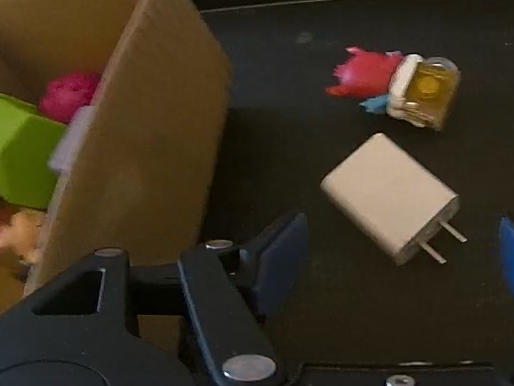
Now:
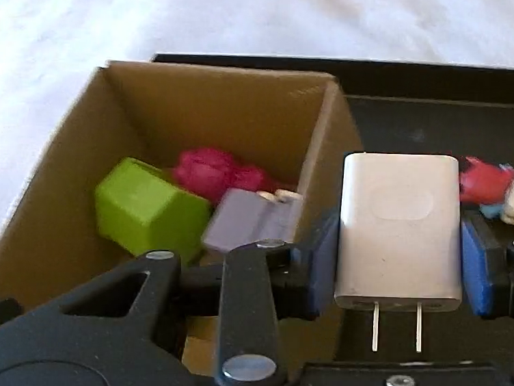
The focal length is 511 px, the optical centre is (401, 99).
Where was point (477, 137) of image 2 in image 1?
[373, 31]
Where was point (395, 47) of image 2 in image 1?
out of view
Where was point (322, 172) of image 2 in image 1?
[144, 60]
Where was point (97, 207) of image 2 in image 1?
out of view
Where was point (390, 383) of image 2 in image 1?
on the gripper
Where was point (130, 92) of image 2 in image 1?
out of view
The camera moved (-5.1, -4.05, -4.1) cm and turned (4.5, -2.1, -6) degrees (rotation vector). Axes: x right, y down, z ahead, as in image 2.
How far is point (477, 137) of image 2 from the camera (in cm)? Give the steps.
Match in image 1: (373, 31)
Lens distortion: small
Without the rotation = (373, 31) rotated by (-4.5, 2.1, 6) degrees = (397, 70)
Disparity in x = 397 - 477 = -80 px
Pixels from centre = 397 - 401 = -4 px
Depth = (focal length * move right - pixels from centre * move ahead) / disparity = (511 * (-5.1) - (-4) * (-4.1)) / (-80) = (-2606.1 - 16.4) / (-80) = -2622.5 / (-80) = 32.8 cm
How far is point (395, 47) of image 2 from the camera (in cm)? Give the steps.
Match in image 1: out of view, so can't triangulate
Estimated depth ~ 40.4 cm
